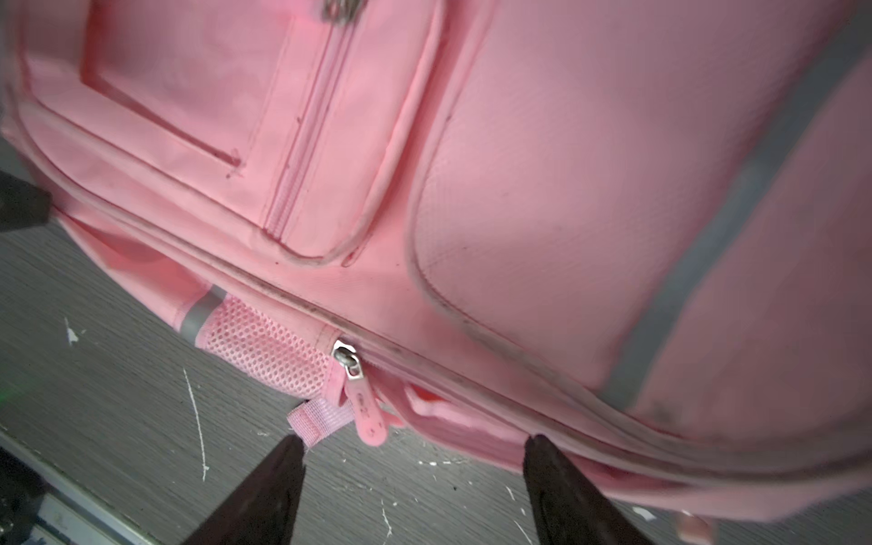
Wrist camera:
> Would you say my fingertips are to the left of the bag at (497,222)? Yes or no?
Yes
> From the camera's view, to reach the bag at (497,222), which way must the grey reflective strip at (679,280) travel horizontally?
Left
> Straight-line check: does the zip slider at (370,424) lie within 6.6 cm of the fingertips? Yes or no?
Yes
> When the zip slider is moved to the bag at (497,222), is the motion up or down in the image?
Up
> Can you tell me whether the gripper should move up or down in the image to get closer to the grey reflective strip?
Up
